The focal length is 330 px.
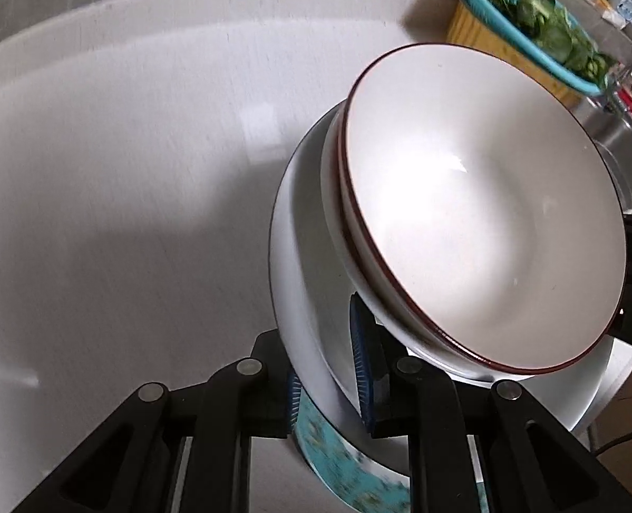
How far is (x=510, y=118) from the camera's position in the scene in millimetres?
137

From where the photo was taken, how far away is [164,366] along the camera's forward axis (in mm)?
198

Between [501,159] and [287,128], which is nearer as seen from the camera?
[501,159]

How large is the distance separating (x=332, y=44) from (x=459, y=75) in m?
0.301

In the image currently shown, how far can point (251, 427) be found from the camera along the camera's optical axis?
0.232ft

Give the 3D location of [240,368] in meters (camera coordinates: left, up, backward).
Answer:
(0.020, -0.030, -0.080)

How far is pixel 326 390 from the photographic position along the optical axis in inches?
3.47

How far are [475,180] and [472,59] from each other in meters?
0.065

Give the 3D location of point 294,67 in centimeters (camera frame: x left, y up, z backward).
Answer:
(2.7, 21.4, -32.4)

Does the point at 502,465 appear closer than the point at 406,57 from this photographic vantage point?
Yes

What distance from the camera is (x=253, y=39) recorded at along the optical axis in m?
0.334

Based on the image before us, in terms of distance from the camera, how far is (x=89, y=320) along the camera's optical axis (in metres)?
0.196

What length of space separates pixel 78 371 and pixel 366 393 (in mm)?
221

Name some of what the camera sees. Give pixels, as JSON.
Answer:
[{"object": "tabletop", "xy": [91, 209]}, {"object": "white plate", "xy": [302, 283]}, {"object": "teal plate", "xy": [355, 478]}]

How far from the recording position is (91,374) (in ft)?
0.600

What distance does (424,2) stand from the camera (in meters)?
0.391

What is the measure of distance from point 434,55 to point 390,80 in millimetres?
35

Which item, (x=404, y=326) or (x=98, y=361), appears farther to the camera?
(x=98, y=361)
